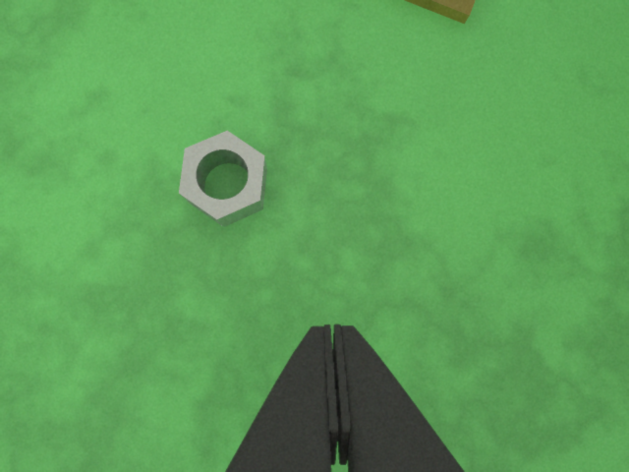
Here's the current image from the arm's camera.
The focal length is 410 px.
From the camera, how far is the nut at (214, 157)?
The depth is 20.8 cm.
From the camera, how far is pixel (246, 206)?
The depth is 19.7 cm.
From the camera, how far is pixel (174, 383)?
The depth is 20.1 cm.
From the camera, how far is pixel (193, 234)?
The depth is 21.3 cm.
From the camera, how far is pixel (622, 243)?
The depth is 22.5 cm.
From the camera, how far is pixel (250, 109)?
The depth is 22.6 cm.
